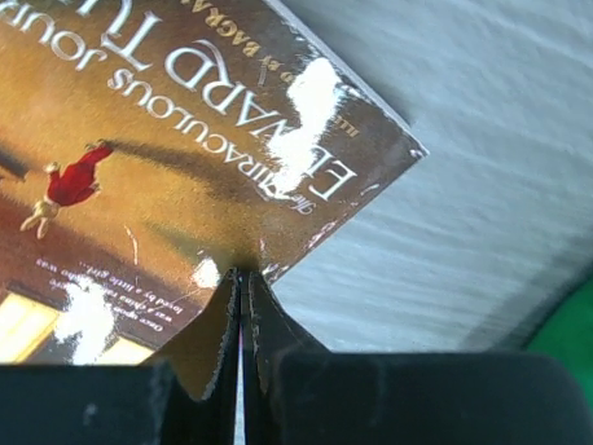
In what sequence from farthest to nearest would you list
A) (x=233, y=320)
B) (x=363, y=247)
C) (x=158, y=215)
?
1. (x=363, y=247)
2. (x=158, y=215)
3. (x=233, y=320)

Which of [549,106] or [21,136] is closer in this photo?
[21,136]

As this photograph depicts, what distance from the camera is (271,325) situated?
3.96 inches

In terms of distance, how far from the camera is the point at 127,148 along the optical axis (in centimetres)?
12.2

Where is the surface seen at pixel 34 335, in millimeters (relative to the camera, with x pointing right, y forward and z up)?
(-79, 147, -34)

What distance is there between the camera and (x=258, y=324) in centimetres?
10.1

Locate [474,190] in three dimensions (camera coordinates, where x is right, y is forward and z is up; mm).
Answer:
(53, 158, 10)

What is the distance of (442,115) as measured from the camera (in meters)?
0.140

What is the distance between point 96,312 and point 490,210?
0.125 metres

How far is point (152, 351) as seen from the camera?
0.162 meters

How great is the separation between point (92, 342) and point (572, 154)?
15.6cm

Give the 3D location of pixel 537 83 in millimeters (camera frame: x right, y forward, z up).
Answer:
(63, 138, 37)

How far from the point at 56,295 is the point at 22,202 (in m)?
0.032

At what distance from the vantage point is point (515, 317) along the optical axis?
0.200m

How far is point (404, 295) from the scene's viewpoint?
0.183 meters

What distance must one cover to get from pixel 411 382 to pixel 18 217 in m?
0.121

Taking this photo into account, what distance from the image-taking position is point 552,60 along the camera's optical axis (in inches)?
5.30

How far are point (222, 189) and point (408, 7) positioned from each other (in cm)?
6.4

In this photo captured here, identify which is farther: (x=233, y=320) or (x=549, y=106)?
(x=549, y=106)

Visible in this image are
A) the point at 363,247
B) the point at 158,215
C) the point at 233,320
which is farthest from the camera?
the point at 363,247

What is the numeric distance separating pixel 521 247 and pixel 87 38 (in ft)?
0.485

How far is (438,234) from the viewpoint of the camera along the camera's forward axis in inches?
6.58
